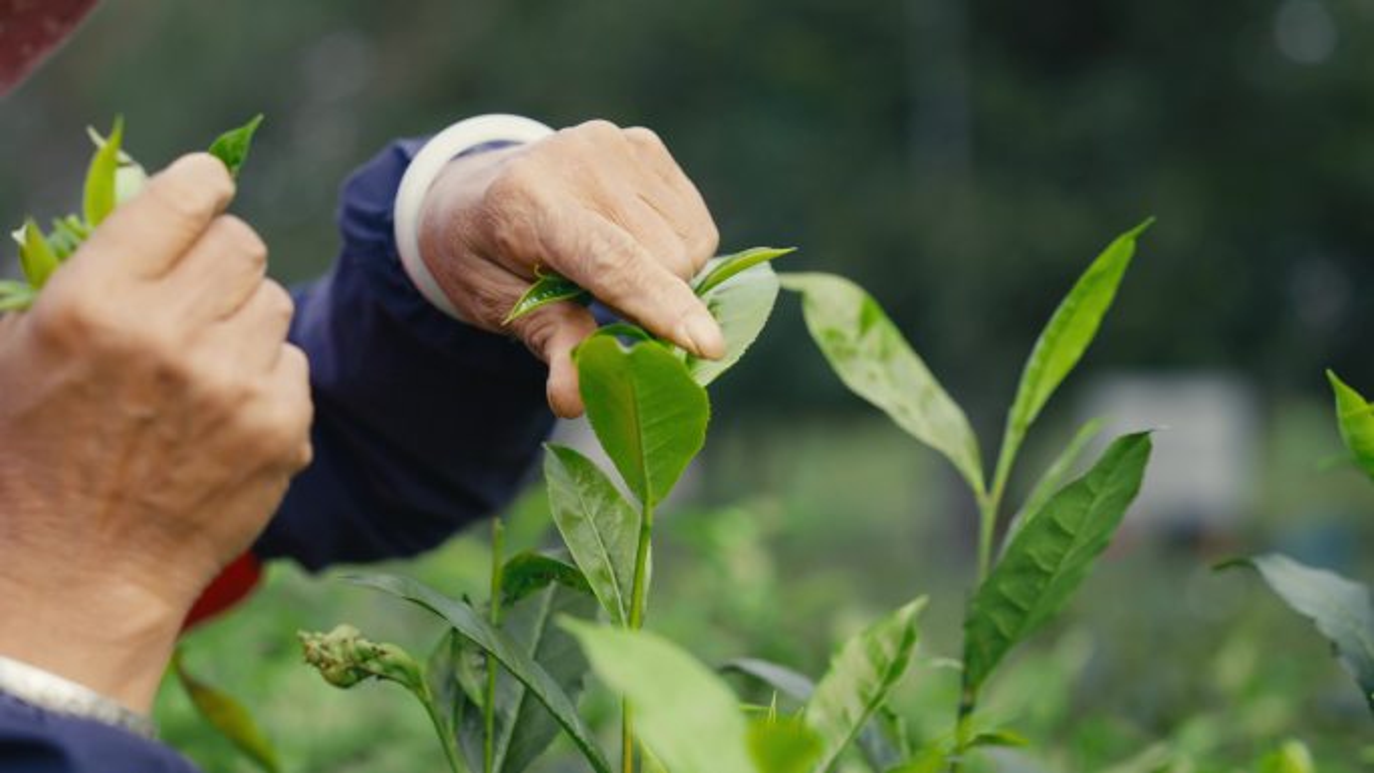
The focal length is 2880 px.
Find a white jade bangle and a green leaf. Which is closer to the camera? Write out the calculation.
White jade bangle: pixel (426, 177), depth: about 116.1 cm
Green leaf: pixel (1051, 557), depth: about 100.5 cm
Compare the depths: 100.5 < 116.1
Closer to the camera: green leaf
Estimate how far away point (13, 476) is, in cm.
92.9
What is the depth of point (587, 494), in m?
0.969
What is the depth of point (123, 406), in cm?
91.2
